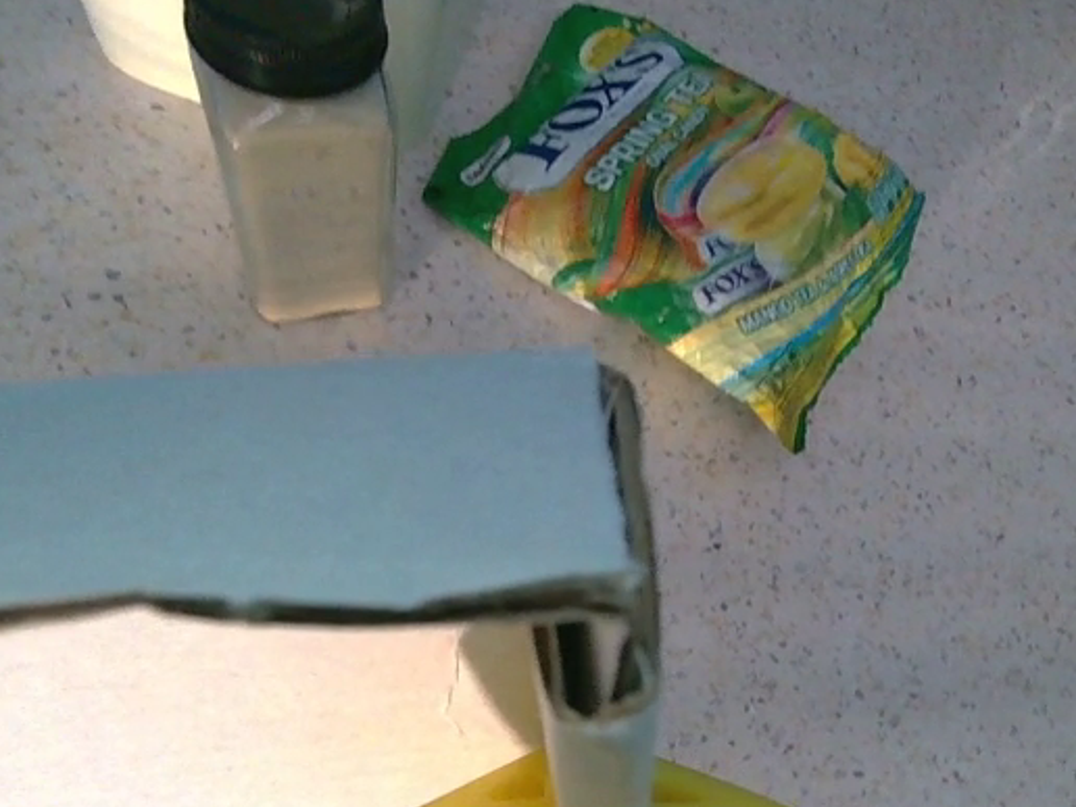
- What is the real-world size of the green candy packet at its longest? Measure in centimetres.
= 15.6
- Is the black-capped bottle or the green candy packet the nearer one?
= black-capped bottle
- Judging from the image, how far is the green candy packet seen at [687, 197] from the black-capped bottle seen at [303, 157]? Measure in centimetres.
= 12.8
